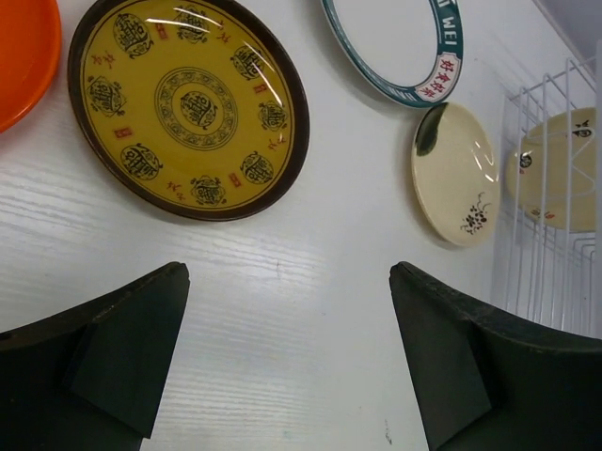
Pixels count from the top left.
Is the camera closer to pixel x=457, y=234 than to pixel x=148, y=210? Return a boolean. False
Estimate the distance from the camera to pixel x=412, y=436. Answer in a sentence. The range from the camera to pixel x=412, y=436 is 32.3 cm.
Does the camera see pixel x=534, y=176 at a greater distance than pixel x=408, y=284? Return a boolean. True
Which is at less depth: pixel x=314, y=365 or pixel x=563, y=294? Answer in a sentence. Comparing pixel x=314, y=365 with pixel x=563, y=294, the nearer to the camera is pixel x=314, y=365.
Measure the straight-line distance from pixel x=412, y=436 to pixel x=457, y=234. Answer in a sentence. The estimated distance from pixel x=457, y=234 to pixel x=412, y=436 is 19.8 cm.
